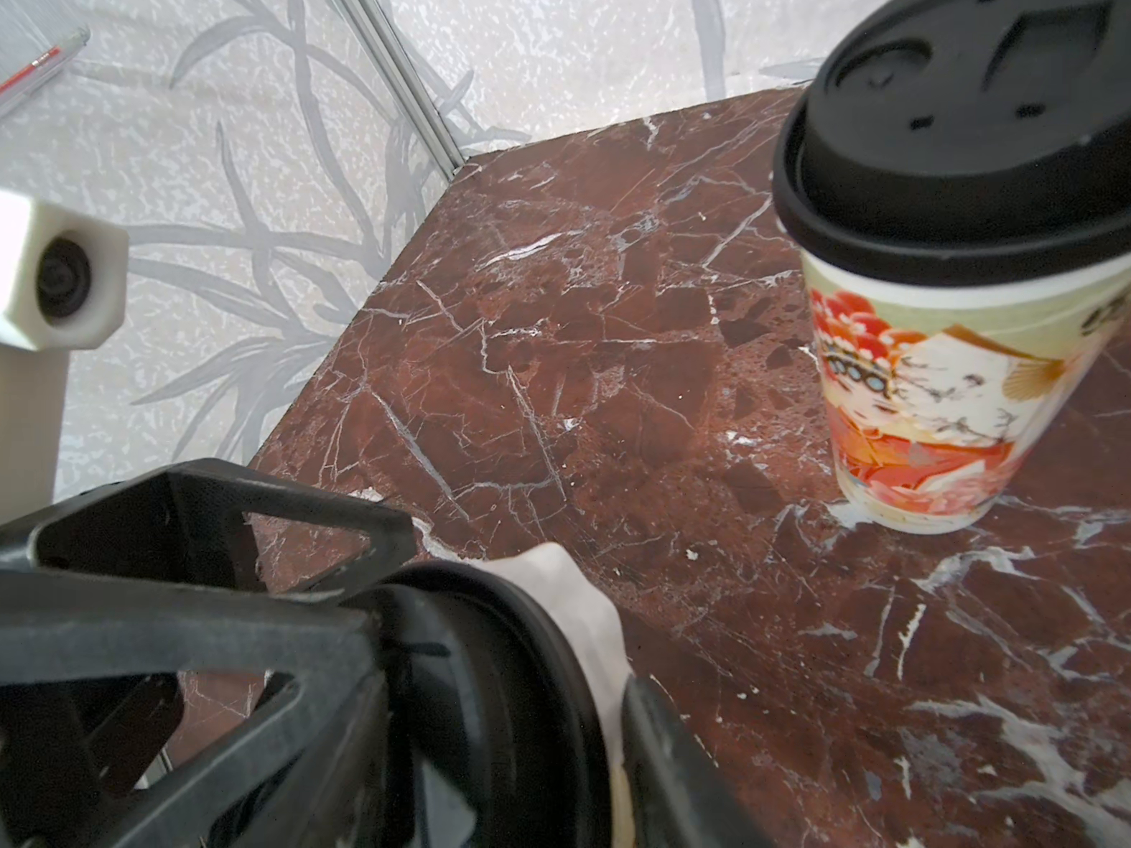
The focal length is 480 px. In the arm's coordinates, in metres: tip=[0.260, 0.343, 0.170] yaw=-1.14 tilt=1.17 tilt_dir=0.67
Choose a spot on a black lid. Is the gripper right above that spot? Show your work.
Black lid: at (500, 659)
Where the gripper would land: (504, 696)
Error right in the image ≈ 0.002 m
Error up in the image ≈ 0.006 m
Image right, in the arm's axes = (cos(yaw), sin(yaw)) = (cos(-1.14), sin(-1.14)) = (0.418, -0.909)
Image up, in the arm's axes = (-sin(yaw), cos(yaw)) = (0.909, 0.418)
Move = error right × image right + error up × image up = 0.002 × (0.418, -0.909) + 0.006 × (0.909, 0.418) = (0.006, 0.001) m
New position = tip + move = (0.260, 0.343) + (0.006, 0.001) = (0.266, 0.344) m
Distance to move = √(0.006² + 0.001²) = 0.006 m
Lined up (within 0.02 m)? 0.006 < 0.02, so yes
